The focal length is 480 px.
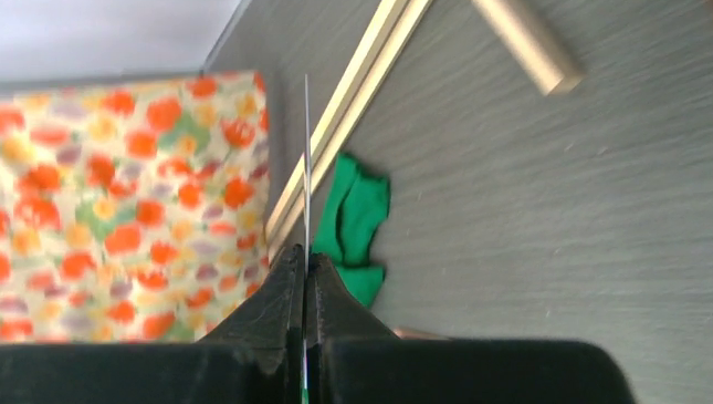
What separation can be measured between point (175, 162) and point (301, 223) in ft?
0.632

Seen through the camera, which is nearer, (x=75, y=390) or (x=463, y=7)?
(x=75, y=390)

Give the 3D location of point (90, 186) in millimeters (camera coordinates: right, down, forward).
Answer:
(-293, -17, 501)

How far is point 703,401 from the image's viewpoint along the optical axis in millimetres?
279

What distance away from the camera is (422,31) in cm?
40.0

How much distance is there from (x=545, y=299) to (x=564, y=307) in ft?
0.047

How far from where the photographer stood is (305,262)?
12.7 cm

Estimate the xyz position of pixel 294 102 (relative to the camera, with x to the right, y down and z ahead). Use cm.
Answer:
(-8.0, -12.7, 60.7)

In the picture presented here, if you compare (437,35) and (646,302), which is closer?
(646,302)

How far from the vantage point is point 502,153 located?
359mm

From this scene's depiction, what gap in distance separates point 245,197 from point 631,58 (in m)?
0.444

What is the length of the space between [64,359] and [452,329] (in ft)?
1.422

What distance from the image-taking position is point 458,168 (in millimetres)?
397

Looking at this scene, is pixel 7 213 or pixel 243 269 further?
pixel 243 269

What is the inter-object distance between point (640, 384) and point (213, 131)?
18.51 inches

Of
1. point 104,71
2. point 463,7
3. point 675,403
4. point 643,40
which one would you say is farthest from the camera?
point 104,71

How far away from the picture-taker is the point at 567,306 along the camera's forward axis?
1.108ft

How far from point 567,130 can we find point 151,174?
1.408 ft

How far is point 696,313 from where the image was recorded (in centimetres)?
27.3

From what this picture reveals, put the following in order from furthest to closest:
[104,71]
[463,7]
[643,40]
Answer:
[104,71]
[463,7]
[643,40]

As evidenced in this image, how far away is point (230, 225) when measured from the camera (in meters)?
0.595

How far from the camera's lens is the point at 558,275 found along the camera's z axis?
0.339 metres

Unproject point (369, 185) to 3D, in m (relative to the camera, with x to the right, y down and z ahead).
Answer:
(0.012, -0.016, 0.467)
